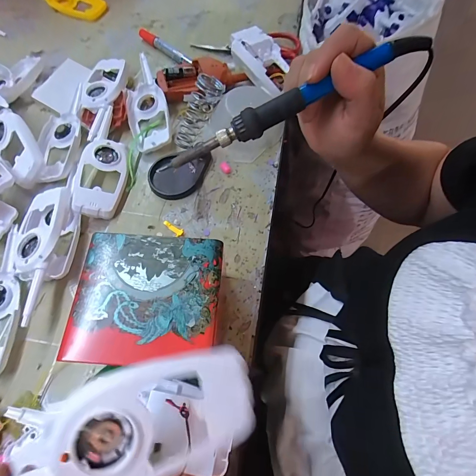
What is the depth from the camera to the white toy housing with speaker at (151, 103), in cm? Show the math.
Edges: (140, 52), (154, 151)
Real size parallel to the image plane ≈ 14.6 cm
Apparent size = √((154 - 140)² + (151 - 52)²) = 100 px
Focal length ≈ 290 px
Depth = focal length × real size / apparent size = 290 × 14.6 / 100 = 42.3 cm
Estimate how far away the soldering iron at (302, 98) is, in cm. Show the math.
Edges: (157, 172), (432, 40)
Real size parallel to the image plane ≈ 22.3 cm
Apparent size = √((432 - 157)² + (172 - 40)²) = 305 px
Depth = focal length × real size / apparent size = 290 × 22.3 / 305 = 21.2 cm
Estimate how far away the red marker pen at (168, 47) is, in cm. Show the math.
Edges: (139, 30), (191, 64)
Real size parallel to the image plane ≈ 10.6 cm
Apparent size = √((191 - 139)² + (64 - 30)²) = 62 px
Depth = focal length × real size / apparent size = 290 × 10.6 / 62 = 49.6 cm
